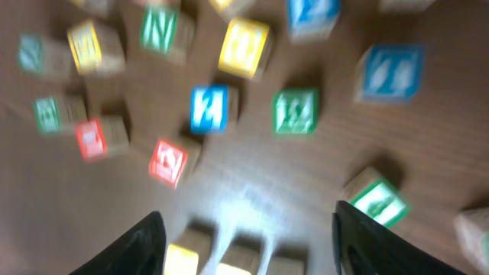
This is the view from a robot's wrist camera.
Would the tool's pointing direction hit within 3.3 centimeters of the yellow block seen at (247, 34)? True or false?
False.
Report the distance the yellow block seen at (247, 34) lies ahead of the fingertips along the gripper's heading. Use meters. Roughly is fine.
0.12
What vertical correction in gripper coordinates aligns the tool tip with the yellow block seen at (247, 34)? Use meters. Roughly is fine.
0.06 up
